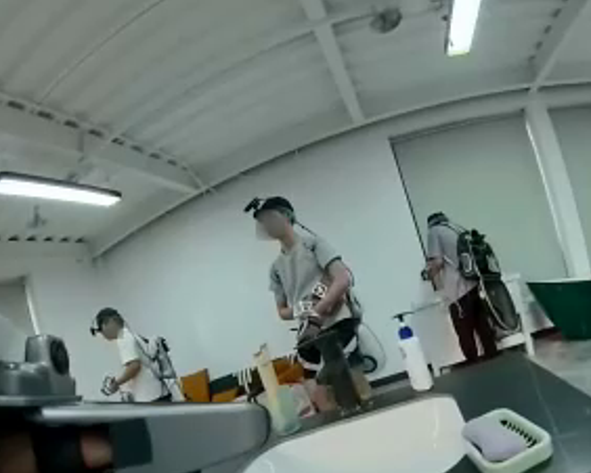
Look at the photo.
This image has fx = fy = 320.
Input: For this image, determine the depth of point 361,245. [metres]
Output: From the lens, point 361,245 is about 3.139 metres away.
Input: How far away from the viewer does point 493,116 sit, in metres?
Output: Point 493,116 appears at a camera distance of 2.944 metres.
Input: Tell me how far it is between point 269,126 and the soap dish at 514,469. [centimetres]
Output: The estimated distance from the soap dish at 514,469 to point 269,126 is 339.7 centimetres.
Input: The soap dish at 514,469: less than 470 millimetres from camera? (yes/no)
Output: yes
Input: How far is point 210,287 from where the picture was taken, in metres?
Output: The camera is separated from point 210,287 by 3.737 metres.
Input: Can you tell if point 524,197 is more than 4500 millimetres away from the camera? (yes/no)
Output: no
